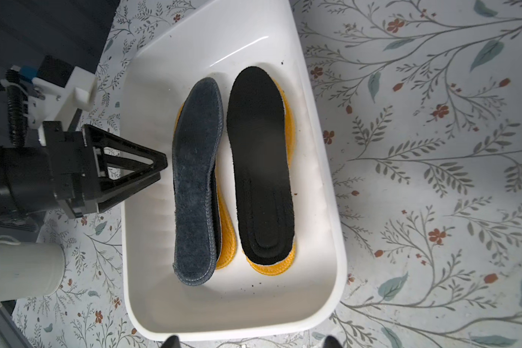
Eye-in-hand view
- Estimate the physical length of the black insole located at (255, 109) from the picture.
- 23.1cm.
